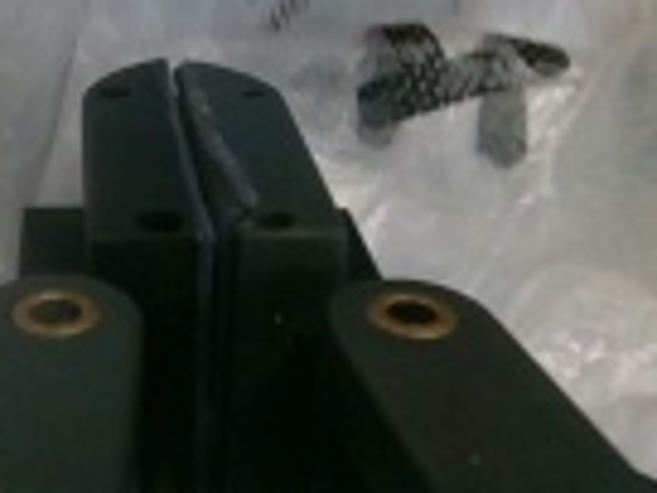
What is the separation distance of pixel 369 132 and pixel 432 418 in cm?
7.2

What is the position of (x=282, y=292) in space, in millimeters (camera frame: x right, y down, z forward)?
(-4, 3, 83)

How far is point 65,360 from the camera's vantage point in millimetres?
69

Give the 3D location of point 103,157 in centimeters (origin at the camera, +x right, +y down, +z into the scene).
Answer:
(-2.0, -0.8, 9.2)

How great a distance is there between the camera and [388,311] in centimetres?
8.1

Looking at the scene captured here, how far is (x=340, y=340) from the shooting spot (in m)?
0.075

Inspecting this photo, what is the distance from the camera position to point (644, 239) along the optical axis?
0.467ft

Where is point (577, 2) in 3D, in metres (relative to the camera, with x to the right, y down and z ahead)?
(0.034, -0.034, 0.154)

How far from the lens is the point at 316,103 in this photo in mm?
135

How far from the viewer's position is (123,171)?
0.090 meters

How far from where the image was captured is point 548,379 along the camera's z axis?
0.073 metres

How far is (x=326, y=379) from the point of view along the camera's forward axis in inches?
3.10

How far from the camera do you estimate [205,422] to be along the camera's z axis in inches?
3.41
